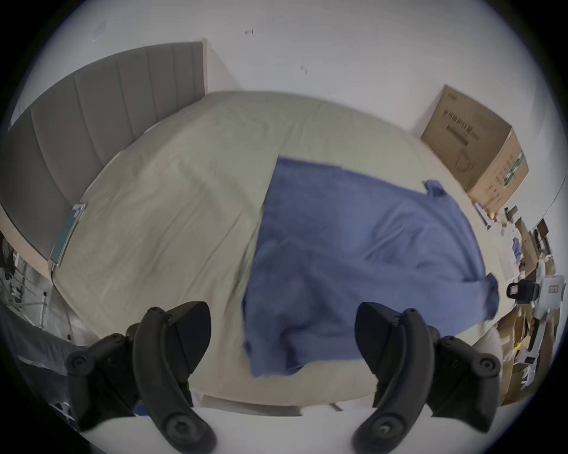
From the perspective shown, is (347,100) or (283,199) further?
(347,100)

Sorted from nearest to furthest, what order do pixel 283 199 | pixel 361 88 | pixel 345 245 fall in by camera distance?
pixel 345 245 → pixel 283 199 → pixel 361 88

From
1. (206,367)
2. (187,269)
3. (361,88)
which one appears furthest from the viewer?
(361,88)

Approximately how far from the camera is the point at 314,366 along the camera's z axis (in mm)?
140

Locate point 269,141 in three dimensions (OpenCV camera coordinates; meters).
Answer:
(-0.037, -0.210, 0.375)

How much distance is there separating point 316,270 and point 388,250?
132 millimetres

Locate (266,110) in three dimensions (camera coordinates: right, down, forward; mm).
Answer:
(-65, -443, 531)

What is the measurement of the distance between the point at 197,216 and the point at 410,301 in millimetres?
342

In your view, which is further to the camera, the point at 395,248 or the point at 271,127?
the point at 271,127

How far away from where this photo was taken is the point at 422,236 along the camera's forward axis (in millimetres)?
262

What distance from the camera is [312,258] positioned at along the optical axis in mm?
213

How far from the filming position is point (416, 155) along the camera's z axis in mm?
540

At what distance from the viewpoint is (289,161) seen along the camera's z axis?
335 mm

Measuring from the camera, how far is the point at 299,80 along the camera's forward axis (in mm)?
716

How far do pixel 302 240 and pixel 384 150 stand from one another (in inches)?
19.23

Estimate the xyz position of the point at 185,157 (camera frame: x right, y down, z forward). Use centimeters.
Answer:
(-21.8, -15.6, 31.2)

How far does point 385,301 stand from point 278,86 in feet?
3.609

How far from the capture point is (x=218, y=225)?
226 millimetres

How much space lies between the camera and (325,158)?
14.24 inches

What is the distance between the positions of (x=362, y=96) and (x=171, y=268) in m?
1.182

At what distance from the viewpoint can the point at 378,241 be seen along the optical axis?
24.3 cm

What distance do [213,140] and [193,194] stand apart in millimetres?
197

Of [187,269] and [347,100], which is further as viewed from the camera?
[347,100]
